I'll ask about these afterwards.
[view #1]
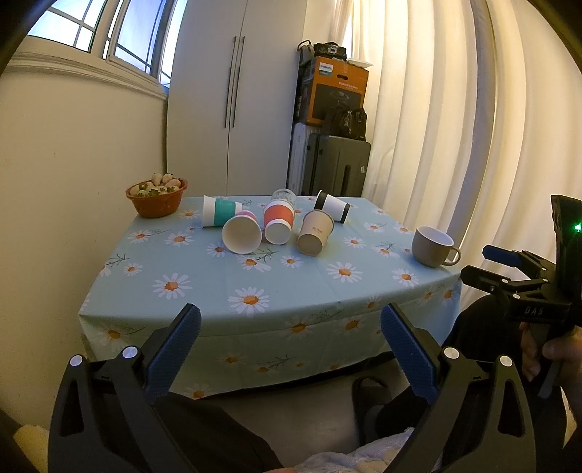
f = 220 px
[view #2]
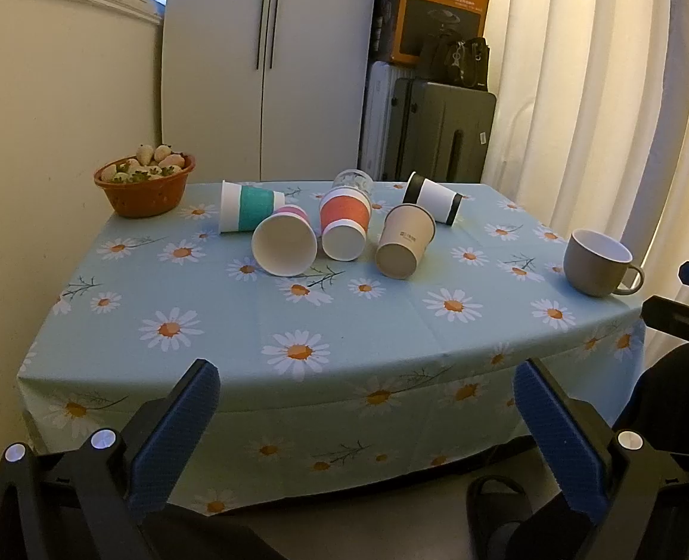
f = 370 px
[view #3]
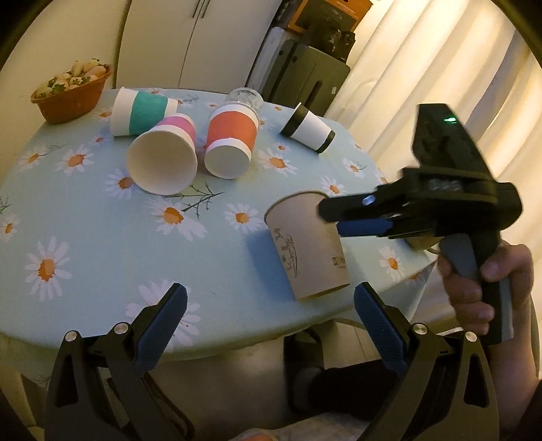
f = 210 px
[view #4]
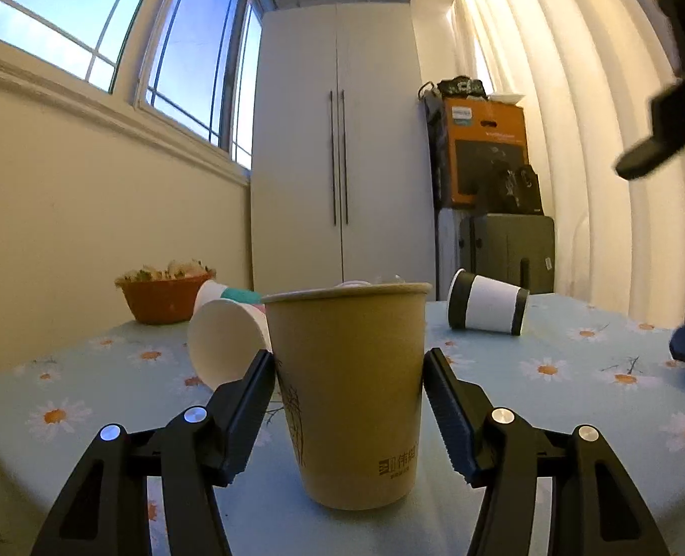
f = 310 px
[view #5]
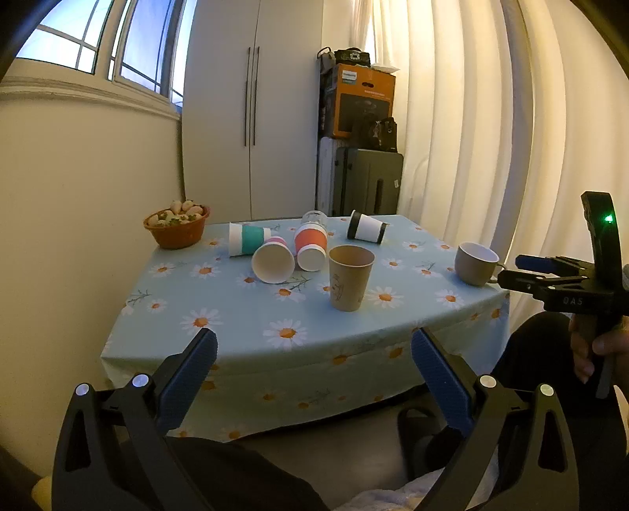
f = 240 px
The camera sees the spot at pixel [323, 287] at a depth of 16.9 inches.
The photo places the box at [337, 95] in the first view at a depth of 52.3 inches.
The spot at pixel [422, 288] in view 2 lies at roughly 16.9 inches from the camera.
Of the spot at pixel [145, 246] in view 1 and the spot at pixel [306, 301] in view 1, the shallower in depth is the spot at pixel [306, 301] in view 1.
